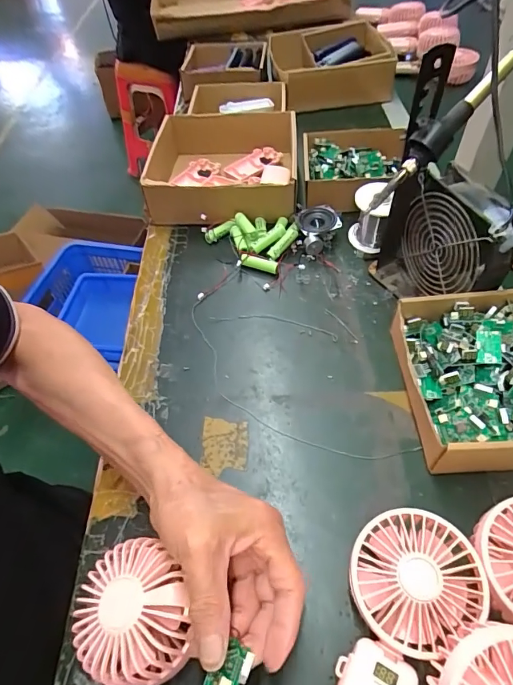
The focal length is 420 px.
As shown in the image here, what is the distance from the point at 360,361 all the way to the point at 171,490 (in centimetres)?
24.6

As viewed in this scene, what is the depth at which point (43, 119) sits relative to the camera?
202.9cm

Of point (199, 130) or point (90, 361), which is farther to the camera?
point (199, 130)

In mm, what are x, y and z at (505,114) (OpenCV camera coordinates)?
(250, -228, 418)

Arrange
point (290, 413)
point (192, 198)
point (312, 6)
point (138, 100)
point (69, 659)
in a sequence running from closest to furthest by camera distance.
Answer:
point (69, 659)
point (290, 413)
point (192, 198)
point (312, 6)
point (138, 100)

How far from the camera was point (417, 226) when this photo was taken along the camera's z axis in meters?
0.45

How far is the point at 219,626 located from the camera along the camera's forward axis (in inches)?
9.36

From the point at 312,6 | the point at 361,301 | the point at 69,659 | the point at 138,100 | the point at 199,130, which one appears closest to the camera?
the point at 69,659

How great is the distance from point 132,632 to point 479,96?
0.49 meters

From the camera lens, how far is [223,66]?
2.725 feet

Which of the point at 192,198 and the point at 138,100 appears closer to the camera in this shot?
the point at 192,198

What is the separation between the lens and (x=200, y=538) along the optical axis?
251mm

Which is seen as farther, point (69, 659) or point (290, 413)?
point (290, 413)

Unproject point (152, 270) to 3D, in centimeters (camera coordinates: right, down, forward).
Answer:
(-13.4, -9.4, 54.0)

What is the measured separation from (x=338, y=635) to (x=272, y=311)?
12.38 inches

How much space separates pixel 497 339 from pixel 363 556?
22.2 cm

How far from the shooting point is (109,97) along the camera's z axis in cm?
198.3

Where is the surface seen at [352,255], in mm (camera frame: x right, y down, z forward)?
(123, -112, 539)

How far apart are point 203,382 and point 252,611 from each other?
217 mm

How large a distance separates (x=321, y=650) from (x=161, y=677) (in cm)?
11.3

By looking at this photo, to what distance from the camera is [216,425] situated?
0.41 meters

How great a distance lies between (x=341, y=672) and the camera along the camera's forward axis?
0.27m

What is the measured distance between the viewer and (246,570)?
284 millimetres
